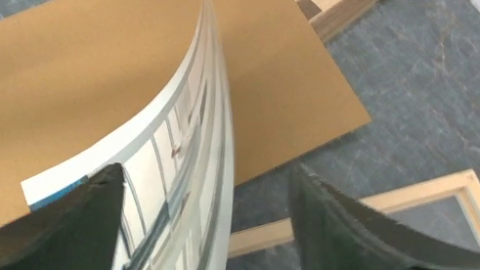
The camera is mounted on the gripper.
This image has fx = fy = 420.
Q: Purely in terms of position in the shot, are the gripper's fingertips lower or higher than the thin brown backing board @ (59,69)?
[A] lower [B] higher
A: [A]
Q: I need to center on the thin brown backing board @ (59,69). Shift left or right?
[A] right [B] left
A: [B]
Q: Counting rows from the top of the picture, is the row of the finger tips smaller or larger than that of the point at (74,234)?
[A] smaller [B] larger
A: [A]
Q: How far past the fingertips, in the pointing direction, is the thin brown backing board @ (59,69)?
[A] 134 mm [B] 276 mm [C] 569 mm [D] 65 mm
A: [B]
